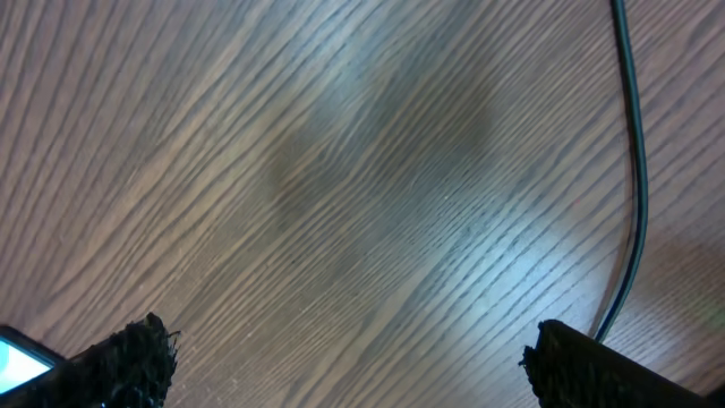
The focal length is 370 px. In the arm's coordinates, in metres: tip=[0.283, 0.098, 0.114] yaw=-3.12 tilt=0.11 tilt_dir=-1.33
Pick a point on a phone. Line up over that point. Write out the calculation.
Phone: pixel (28, 358)
Spot straight below the gripper: (365, 194)
Offset right in the picture ~ -0.230 m
Offset up in the picture ~ -0.119 m
Picture right, in the arm's axes = (cos(yaw), sin(yaw)) = (cos(-3.12), sin(-3.12)) = (-1.000, -0.022)
Picture up, in the arm's axes = (-sin(yaw), cos(yaw)) = (0.022, -1.000)
Move = offset right * picture right + offset up * picture up = -0.230 * (-1.000, -0.022) + (-0.119) * (0.022, -1.000) = (0.227, 0.124) m
Goal = tip + move = (0.283, 0.098) + (0.227, 0.124) = (0.510, 0.222) m
Distance to move = sqrt(0.227**2 + 0.124**2) = 0.259 m
Lined up before moving (within 0.02 m)? 0.259 >= 0.02, so no
